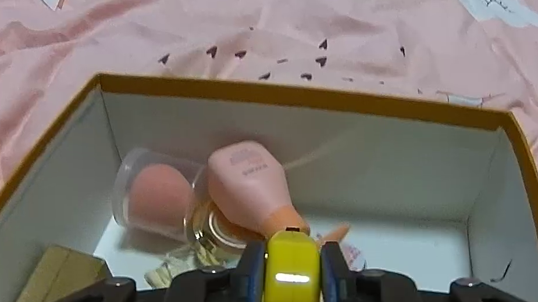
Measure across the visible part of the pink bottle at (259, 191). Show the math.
Physical size ≈ 5.0 cm
Edge pixels: (218, 208), (286, 181)
Size in pixels = √((286 - 218)² + (208 - 181)²) = 73 px
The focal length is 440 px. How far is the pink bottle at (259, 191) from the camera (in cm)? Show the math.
Depth = focal length × physical size / size in pixels = 440 × 5.0 / 73 = 30.1 cm
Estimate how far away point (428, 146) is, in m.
0.291
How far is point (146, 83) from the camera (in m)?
0.291
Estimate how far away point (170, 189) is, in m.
0.302
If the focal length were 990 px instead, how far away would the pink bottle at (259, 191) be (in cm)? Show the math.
Depth = focal length × physical size / size in pixels = 990 × 5.0 / 73 = 67.8 cm
